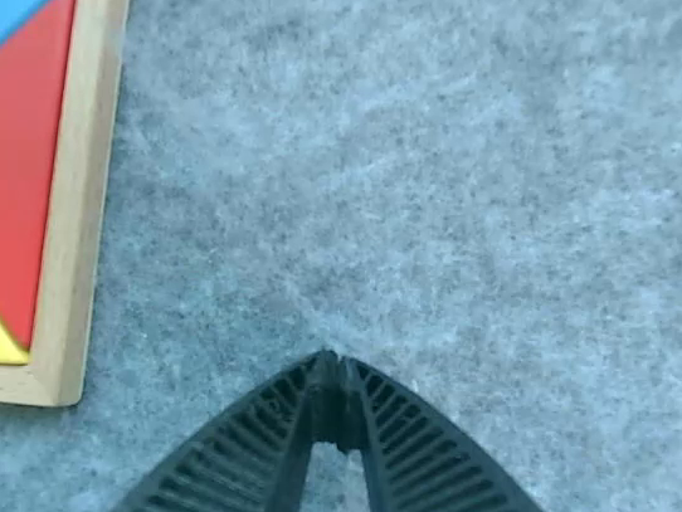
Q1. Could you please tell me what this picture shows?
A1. The picture shows the black ribbed fingers of a gripper over a grey, felt-like surface, with part of a wooden frame holding brightly coloured pieces at the left.

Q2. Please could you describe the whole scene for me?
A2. Two dark, ribbed gripper fingers come up from the bottom edge and meet at their tips above a mottled grey surface. At the upper left, part of a light wooden frame is in view, with red, blue and yellow pieces inside it. The rest of the surface looks empty.

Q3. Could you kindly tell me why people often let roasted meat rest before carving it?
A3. Resting helps the meat keep more of its juices when it is cut.

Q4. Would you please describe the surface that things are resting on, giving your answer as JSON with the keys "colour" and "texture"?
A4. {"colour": "mottled blue-grey", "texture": "soft and felt-like"}

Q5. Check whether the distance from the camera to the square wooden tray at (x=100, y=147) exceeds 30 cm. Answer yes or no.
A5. no

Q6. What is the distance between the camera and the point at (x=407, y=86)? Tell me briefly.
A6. Somewhere near 14.4 cm.

